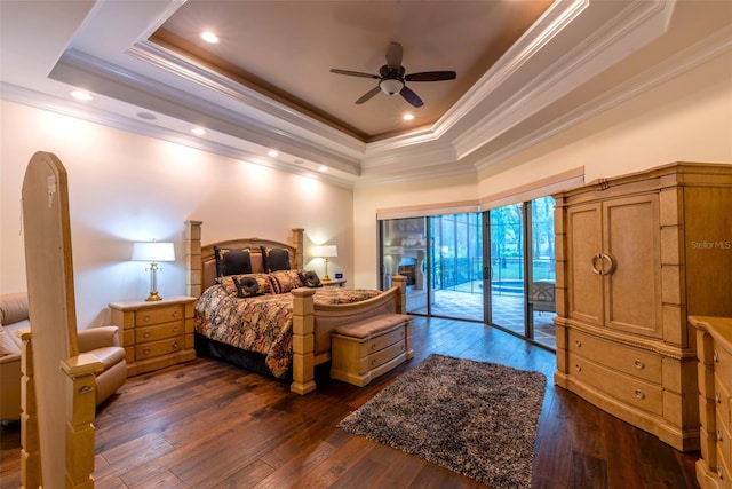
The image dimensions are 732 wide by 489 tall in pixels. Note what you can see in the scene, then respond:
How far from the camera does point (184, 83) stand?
3309mm

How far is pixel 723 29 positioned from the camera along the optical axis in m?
2.23

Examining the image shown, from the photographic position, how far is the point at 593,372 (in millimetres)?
2664

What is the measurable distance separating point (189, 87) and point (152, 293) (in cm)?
230

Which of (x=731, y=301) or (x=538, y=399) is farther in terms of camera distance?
(x=538, y=399)

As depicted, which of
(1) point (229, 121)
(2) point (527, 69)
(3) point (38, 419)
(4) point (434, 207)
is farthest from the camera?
(4) point (434, 207)

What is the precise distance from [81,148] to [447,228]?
5.24 meters

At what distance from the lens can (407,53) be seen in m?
3.23

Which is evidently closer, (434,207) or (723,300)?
(723,300)

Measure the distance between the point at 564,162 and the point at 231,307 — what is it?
411cm

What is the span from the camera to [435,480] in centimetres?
181

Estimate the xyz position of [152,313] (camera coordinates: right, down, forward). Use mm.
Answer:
(-2280, 734, 3439)

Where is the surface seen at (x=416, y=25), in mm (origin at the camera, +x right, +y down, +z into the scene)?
(444, -1907, 2809)

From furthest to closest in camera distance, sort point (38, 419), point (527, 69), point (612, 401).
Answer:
point (527, 69), point (612, 401), point (38, 419)

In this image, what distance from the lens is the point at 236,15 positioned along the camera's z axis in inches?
104

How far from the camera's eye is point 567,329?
116 inches

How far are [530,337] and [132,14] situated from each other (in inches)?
211

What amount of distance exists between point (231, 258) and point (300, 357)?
2.05 meters

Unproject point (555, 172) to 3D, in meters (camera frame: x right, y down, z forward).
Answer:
(2.24, -0.85, 3.80)

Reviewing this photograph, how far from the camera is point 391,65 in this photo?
3049 mm

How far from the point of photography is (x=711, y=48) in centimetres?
233

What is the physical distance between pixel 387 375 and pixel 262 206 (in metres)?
3.26

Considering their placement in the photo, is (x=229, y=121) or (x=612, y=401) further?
(x=229, y=121)
